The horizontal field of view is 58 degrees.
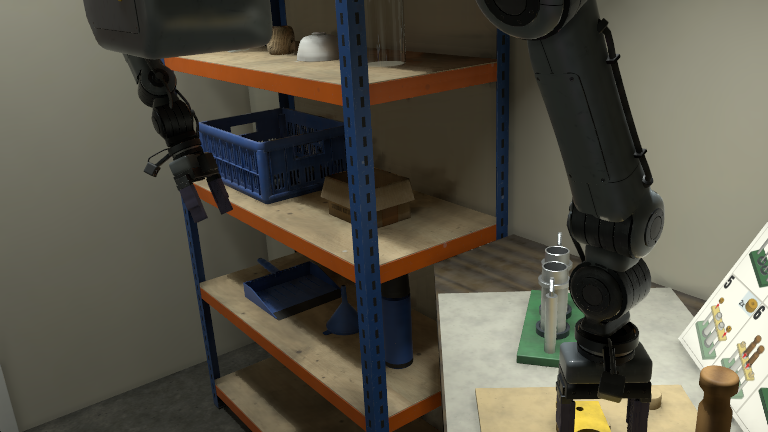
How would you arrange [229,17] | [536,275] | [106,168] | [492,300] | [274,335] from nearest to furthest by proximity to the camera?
[229,17]
[492,300]
[536,275]
[274,335]
[106,168]

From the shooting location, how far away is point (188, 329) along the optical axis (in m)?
2.64

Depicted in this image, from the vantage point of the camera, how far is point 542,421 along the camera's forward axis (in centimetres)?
94.4

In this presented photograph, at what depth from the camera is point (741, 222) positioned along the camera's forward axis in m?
1.18

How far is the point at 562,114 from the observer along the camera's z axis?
644 mm

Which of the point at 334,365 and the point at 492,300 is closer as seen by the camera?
the point at 492,300

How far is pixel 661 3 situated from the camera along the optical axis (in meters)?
1.20

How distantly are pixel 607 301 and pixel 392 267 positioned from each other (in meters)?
0.75

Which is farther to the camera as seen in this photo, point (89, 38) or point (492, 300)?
point (89, 38)

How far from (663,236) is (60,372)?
6.667ft

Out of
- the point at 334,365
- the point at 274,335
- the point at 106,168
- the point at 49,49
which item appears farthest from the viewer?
the point at 106,168

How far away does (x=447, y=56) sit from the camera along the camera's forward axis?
1.61 m

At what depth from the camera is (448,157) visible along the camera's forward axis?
1750 mm

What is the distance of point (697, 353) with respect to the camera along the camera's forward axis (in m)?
1.07

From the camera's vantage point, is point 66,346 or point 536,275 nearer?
point 536,275

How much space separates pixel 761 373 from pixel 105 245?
206.3cm

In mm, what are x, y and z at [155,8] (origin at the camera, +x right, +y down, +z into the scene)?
(-267, -242, 803)

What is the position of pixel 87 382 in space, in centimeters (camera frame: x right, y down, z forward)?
(-105.5, 59.3, 244.9)

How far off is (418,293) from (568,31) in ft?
4.84

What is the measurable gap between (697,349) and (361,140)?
68.1 centimetres

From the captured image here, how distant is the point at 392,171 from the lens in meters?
1.96

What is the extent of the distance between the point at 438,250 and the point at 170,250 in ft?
4.43

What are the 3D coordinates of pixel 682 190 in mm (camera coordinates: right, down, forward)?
(544, -47, 1255)
